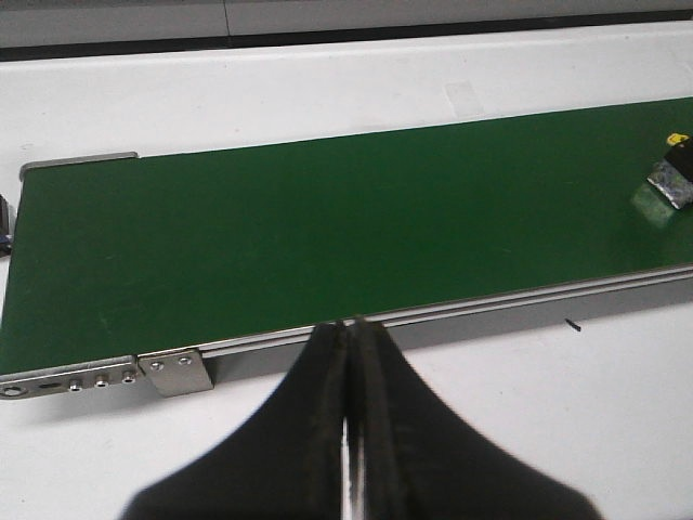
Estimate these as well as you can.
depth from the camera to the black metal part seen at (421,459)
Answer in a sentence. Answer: Along the camera's viewing axis, the black metal part seen at (421,459) is 66 millimetres out.
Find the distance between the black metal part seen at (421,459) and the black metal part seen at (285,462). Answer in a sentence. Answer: distance from the black metal part seen at (421,459) to the black metal part seen at (285,462) is roughly 17 millimetres
